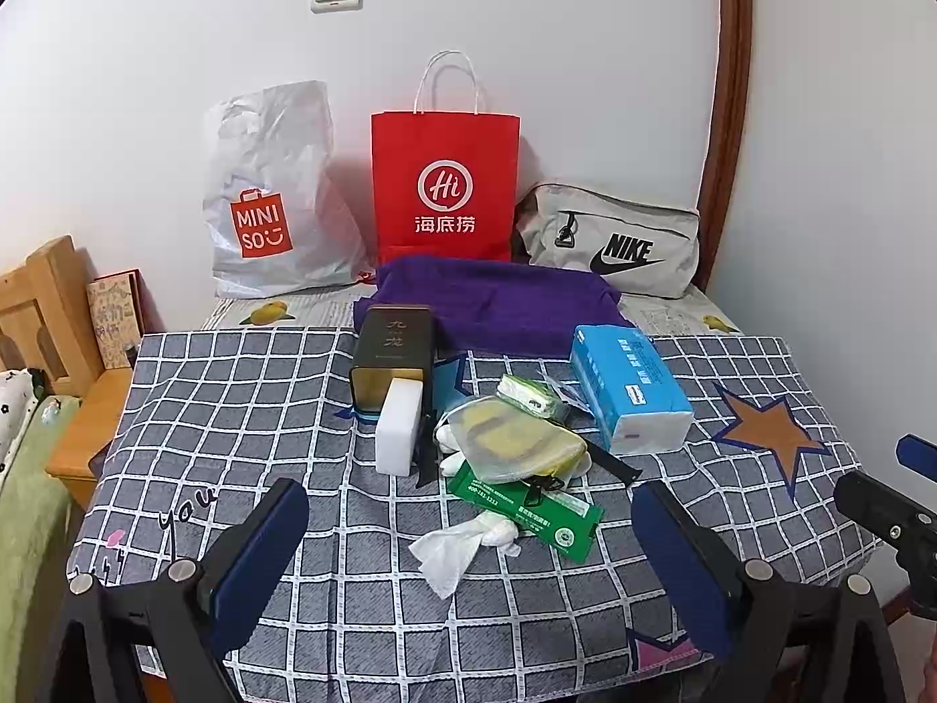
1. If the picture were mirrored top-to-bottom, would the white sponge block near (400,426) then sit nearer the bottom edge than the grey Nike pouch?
no
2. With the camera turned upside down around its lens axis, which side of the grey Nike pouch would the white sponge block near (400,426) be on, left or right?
right
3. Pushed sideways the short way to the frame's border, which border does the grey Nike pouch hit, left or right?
right
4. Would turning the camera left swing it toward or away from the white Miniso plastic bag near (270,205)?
toward
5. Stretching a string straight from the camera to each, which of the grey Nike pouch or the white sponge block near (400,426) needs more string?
the grey Nike pouch
